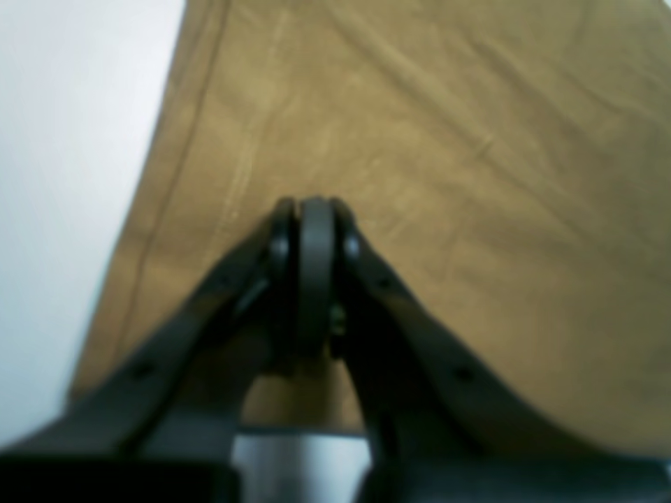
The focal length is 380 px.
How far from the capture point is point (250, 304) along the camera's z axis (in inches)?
3.45

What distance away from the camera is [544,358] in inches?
7.27

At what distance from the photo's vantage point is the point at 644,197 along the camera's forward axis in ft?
0.69

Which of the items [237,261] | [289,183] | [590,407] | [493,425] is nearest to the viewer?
[493,425]

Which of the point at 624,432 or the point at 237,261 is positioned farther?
the point at 624,432

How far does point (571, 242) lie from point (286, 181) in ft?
0.46

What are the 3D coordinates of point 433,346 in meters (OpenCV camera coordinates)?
(0.017, 0.017, 0.070)

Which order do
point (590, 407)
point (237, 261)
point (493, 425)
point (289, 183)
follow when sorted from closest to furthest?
point (493, 425), point (237, 261), point (289, 183), point (590, 407)

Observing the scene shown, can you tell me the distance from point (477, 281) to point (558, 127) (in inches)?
3.40

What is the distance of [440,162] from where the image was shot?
0.528ft

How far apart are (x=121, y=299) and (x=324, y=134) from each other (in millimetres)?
90

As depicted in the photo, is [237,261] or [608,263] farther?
[608,263]

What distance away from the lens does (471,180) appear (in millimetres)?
166

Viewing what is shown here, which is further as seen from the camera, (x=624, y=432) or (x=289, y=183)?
(x=624, y=432)

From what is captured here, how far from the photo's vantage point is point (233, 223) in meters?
0.13

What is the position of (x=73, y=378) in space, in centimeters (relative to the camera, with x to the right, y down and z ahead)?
(-7.7, 3.7, 10.4)

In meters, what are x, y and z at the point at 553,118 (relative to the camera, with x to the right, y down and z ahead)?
(0.102, -0.062, 0.187)

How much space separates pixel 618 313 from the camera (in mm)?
202

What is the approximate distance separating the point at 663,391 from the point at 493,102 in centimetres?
17.9

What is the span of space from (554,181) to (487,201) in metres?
0.04

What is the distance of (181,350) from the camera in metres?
0.07

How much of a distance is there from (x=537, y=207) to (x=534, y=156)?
24 millimetres

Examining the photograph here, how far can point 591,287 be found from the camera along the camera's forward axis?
194 millimetres
